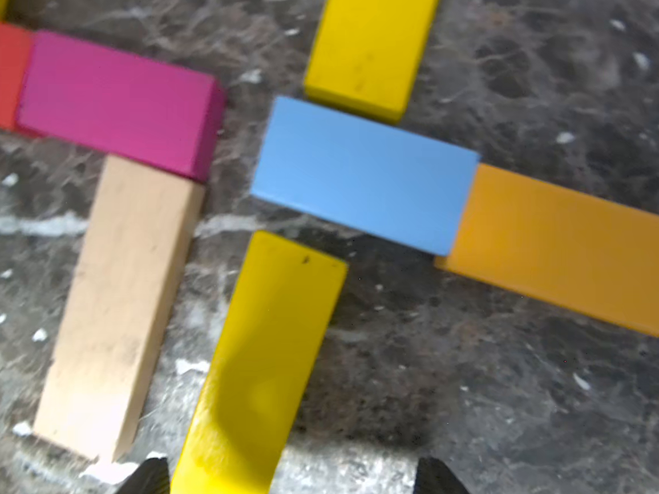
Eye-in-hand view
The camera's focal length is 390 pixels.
Prompt: Tell me the horizontal and vertical moves to align the end effector with the blue block. Round it.
Response: Right by 0.02 metres and up by 0.06 metres.

Prompt: I'd like to know the vertical offset, gripper frame, from my fingers' line to the yellow bar at (291, 280). Round it.
Response: Up by 0.03 metres.

Prompt: Still short of the orange bar at (588, 254) after the jaws advance 0.02 metres straight ahead? Answer yes or no.
Response: Yes.

Prompt: Which horizontal and vertical shift centers the end effector on the orange bar at (588, 254)? Round it.
Response: Right by 0.08 metres and up by 0.04 metres.

Prompt: How far ahead along the tool axis is the yellow bar at (291, 280) from the TCP? Round it.
Response: About 0.04 metres.

Prompt: What's the distance from my viewpoint to the blue block? Round it.
Response: About 0.11 metres.

